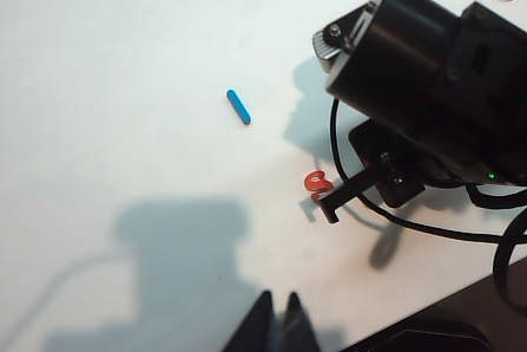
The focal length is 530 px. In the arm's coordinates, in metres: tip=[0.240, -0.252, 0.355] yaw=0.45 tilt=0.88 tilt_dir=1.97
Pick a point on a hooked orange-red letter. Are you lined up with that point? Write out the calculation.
Hooked orange-red letter: pixel (320, 182)
Spot straight below the gripper: (286, 308)
Error right in the image ~ 0.022 m
Error up in the image ~ 0.093 m
Image right, in the arm's axes = (cos(yaw), sin(yaw)) = (cos(0.45), sin(0.45)) = (0.900, 0.435)
Image up, in the arm's axes = (-sin(yaw), cos(yaw)) = (-0.435, 0.900)
Move = error right * image right + error up * image up = 0.022 * (0.900, 0.435) + 0.093 * (-0.435, 0.900) = (-0.021, 0.093) m
Goal = tip + move = (0.240, -0.252) + (-0.021, 0.093) = (0.219, -0.159) m
Length of the move = sqrt((-0.021)**2 + 0.093**2) = 0.095 m
Lined up (within 0.02 m)? 0.095 >= 0.02, so no
